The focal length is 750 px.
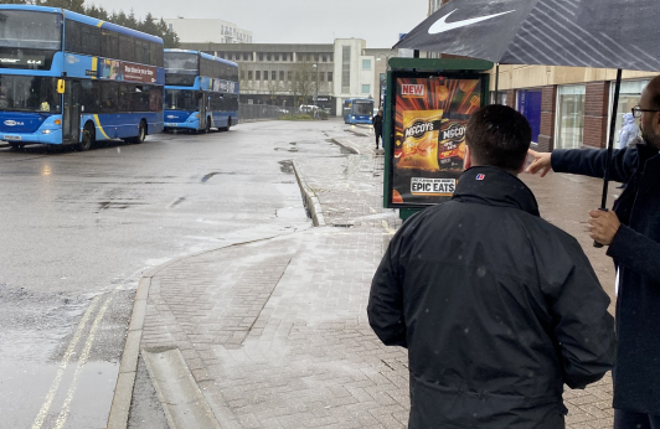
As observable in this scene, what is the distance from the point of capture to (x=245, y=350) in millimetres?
5571

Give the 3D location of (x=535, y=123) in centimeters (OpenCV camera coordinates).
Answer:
(767, -340, 2760)

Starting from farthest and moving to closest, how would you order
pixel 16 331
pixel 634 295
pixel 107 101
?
pixel 107 101 → pixel 16 331 → pixel 634 295

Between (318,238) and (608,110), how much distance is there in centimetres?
1116

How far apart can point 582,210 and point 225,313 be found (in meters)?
7.97

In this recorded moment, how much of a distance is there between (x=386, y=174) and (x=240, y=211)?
4623mm

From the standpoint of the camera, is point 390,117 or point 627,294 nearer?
point 627,294

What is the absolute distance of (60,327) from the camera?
643 centimetres

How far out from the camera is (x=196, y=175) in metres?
19.0

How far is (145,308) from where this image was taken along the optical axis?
21.8 feet

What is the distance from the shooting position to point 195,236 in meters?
10.7

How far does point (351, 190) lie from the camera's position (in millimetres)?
15914

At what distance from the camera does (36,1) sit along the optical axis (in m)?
42.6

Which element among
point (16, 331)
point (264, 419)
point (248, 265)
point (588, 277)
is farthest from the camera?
point (248, 265)

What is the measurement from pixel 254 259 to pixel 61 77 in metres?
17.3

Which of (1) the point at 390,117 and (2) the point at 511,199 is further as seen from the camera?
(1) the point at 390,117

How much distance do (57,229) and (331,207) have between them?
15.0 feet

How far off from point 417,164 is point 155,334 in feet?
14.1

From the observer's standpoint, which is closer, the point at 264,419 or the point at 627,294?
the point at 627,294

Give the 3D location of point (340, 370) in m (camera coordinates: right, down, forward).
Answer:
(0.07, 1.05, 5.15)

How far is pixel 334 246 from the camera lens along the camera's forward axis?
960 cm

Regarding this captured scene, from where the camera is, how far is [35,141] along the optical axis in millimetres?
23929

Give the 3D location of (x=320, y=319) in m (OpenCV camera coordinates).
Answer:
(-0.07, 0.87, 6.32)
